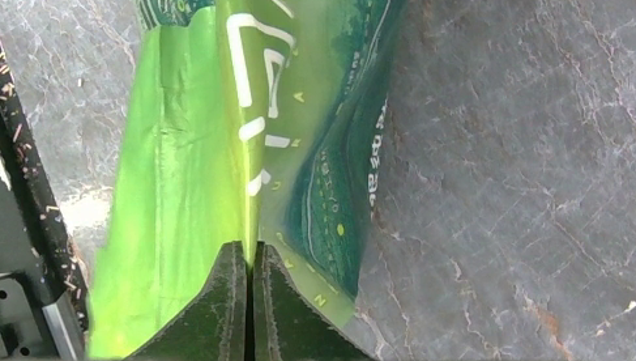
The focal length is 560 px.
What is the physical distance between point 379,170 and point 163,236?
0.20m

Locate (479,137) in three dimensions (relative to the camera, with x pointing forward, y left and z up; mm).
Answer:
(337, -92, 24)

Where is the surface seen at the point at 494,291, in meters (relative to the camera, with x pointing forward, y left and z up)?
(0.356, -0.107, -0.068)

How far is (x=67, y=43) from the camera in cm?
31.7

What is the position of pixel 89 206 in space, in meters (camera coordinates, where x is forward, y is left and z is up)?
(0.335, 0.142, -0.016)

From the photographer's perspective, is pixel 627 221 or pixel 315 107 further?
pixel 627 221

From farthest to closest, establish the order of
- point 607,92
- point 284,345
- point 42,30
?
point 607,92 → point 42,30 → point 284,345

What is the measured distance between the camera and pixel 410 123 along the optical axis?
0.33 metres

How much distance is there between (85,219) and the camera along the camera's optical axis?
337 mm

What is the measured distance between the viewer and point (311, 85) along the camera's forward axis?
0.15 metres

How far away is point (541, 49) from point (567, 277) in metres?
0.14

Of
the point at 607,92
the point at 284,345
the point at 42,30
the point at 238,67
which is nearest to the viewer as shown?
the point at 284,345

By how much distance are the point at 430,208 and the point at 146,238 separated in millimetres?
218

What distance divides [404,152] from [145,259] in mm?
208

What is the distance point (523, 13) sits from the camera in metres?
0.33

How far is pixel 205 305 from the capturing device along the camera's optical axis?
0.324ft

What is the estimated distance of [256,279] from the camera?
0.12m

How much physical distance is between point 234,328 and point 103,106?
269 mm

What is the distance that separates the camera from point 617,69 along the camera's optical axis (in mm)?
333

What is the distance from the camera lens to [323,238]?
18.0cm

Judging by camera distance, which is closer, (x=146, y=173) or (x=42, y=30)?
(x=146, y=173)

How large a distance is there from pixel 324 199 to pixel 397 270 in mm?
186

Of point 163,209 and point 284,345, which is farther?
point 163,209
